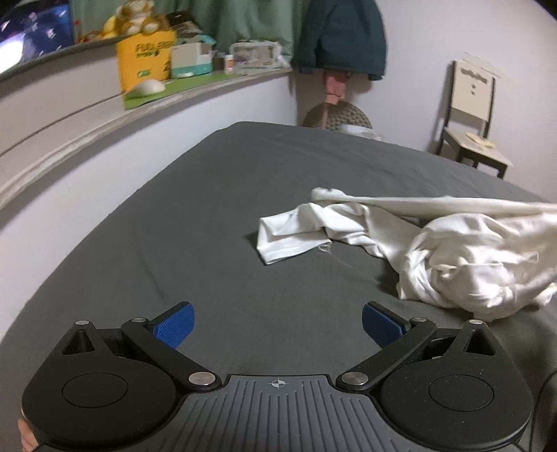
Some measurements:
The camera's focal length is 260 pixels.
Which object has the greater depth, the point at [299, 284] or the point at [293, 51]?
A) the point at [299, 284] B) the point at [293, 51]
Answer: B) the point at [293, 51]
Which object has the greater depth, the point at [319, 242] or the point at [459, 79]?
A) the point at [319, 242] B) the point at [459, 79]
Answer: B) the point at [459, 79]
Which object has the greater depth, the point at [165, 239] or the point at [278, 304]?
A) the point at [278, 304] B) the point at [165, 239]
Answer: B) the point at [165, 239]
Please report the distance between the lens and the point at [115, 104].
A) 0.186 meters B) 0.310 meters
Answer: B) 0.310 meters
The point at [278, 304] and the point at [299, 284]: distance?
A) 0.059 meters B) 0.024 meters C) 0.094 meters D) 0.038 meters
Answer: D) 0.038 meters
